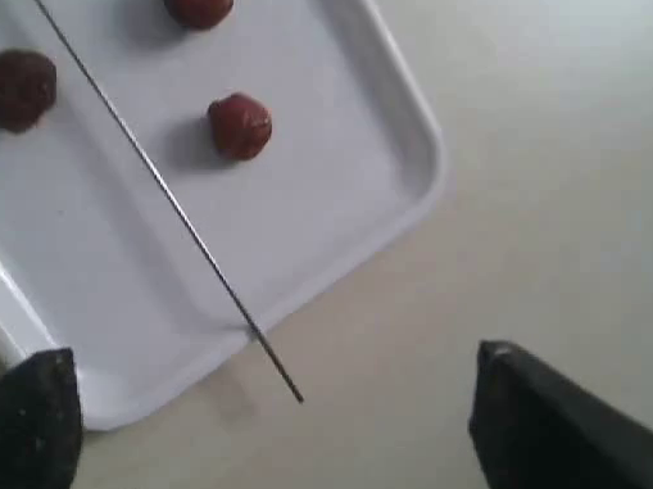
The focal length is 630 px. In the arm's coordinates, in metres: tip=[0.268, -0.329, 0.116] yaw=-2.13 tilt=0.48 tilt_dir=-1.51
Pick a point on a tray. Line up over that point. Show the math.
Tray: pixel (57, 239)
Going straight down, the gripper lands at: (143, 280)
Offset right in the picture: about -0.029 m
Offset up in the picture: about 0.016 m
Picture right, in the arm's axes = (cos(yaw), sin(yaw)) = (cos(-2.13), sin(-2.13)) = (-0.531, -0.848)
Picture up, in the arm's axes = (-sin(yaw), cos(yaw)) = (0.848, -0.531)
Move = offset right * picture right + offset up * picture up = -0.029 * (-0.531, -0.848) + 0.016 * (0.848, -0.531) = (0.029, 0.016) m
New position = tip + move = (0.268, -0.329) + (0.029, 0.016) = (0.297, -0.313) m
Distance to move = sqrt(0.029^2 + 0.016^2) = 0.033 m
Lined up before moving (within 0.02 m)? 0.033 >= 0.02, so no
